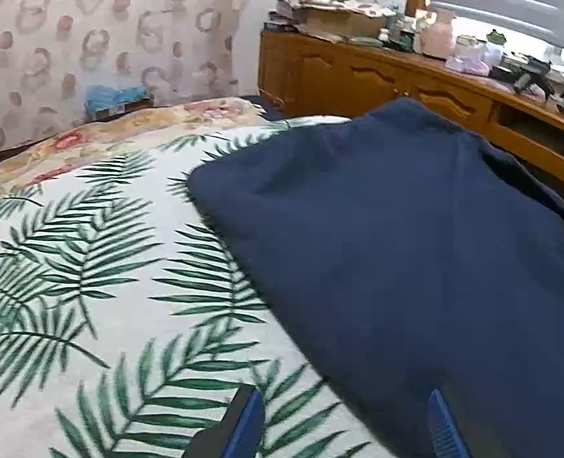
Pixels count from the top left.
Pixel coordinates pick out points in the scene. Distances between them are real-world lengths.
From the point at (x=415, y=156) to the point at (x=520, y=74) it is 1164mm.
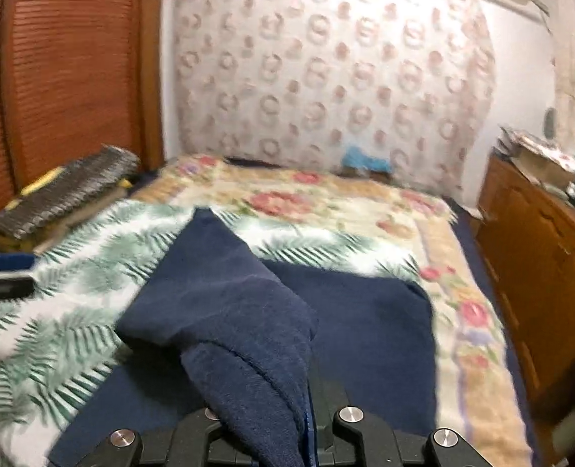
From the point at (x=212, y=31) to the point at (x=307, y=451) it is 2401mm.
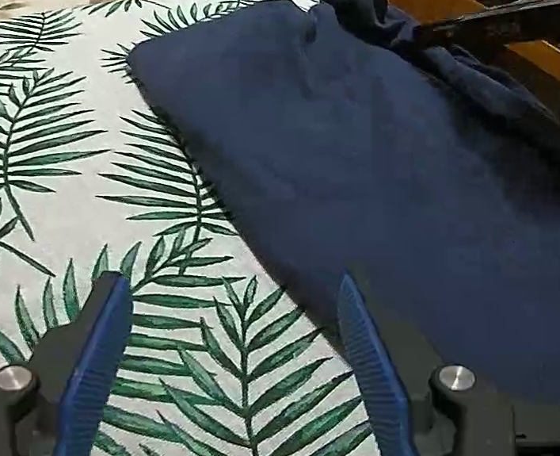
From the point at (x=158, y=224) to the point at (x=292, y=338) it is 82mm.
